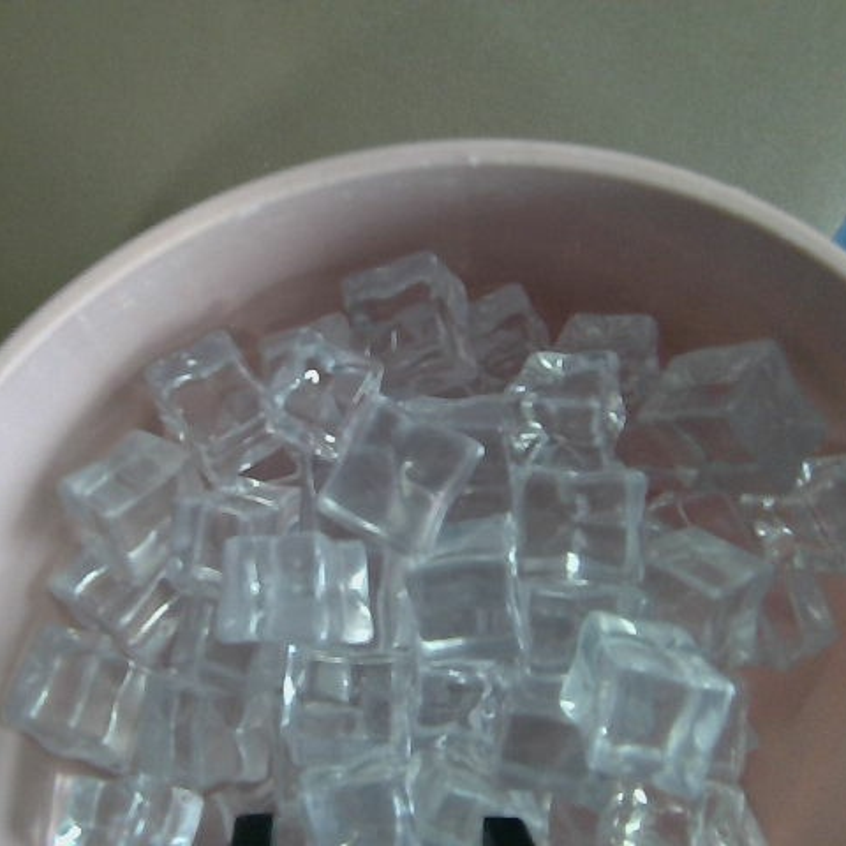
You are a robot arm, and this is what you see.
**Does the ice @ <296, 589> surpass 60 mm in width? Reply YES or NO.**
NO

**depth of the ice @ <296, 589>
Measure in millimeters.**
157

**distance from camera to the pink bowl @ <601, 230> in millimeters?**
138

